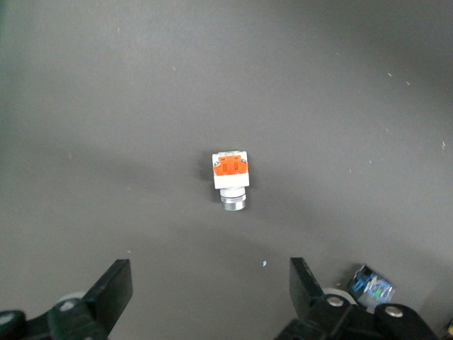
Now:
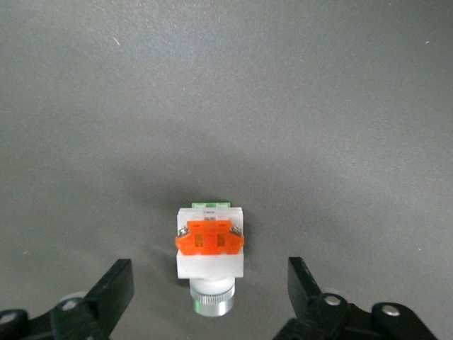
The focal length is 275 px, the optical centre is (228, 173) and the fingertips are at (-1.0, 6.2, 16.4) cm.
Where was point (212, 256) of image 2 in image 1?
[232, 175]
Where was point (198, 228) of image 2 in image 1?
[224, 160]
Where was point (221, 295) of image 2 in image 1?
[238, 198]
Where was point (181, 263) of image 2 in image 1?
[216, 180]
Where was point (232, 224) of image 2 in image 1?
[241, 157]
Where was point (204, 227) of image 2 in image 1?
[227, 159]
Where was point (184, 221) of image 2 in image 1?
[216, 158]
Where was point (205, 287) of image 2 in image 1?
[229, 194]
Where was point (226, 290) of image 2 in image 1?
[240, 195]
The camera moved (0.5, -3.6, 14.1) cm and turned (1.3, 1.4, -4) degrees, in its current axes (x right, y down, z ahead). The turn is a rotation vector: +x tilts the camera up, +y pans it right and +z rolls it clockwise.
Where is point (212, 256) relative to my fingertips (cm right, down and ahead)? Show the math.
In image 1: (232, 175)
Lens distortion: small
With the camera's turn undone = (232, 175) rotated by (-1.3, -1.4, 4) degrees = (225, 181)
Shift in y = 181 - 256 = -75 px
Pixels from centre = 181 - 173 = 8 px
Depth = (focal length * move down - pixels from centre * move ahead) / shift = (275 * (-3.6) - 8 * 14.1) / (-75) = (-990 - 112.8) / (-75) = -1102.8 / (-75) = 14.7 cm
Right of the camera = (x - centre x) * depth / focal length = (212 - 228) * 14.7 / 275 = -0.9 cm
Down from the camera = (y - centre y) * depth / focal length = (256 - 173) * 14.7 / 275 = 4.4 cm
Offset = (right, down, depth) - fingertips = (-0.9, 4.4, 14.7) - (-1.0, 6.2, 16.4) = (0.1, -1.8, -1.7) cm
Is that point where the fingertips would close? no
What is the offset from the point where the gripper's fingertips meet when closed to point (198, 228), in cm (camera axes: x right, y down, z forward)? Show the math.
In image 1: (224, 160)
Lens distortion: small
With the camera's turn undone = (224, 160) rotated by (-1.3, -1.4, 4) degrees = (218, 166)
Shift in y = 166 - 228 = -62 px
Pixels from centre = 166 - 173 = -7 px
Depth = (focal length * move down - pixels from centre * move ahead) / shift = (275 * (-3.6) - (-7) * 14.1) / (-62) = (-990 - (-98.7)) / (-62) = -891.3 / (-62) = 14.4 cm
Right of the camera = (x - centre x) * depth / focal length = (198 - 228) * 14.4 / 275 = -1.6 cm
Down from the camera = (y - centre y) * depth / focal length = (228 - 173) * 14.4 / 275 = 2.9 cm
Offset = (right, down, depth) - fingertips = (-1.6, 2.9, 14.4) - (-1.0, 6.2, 16.4) = (-0.6, -3.3, -2.0) cm
Is that point where the fingertips would close? no
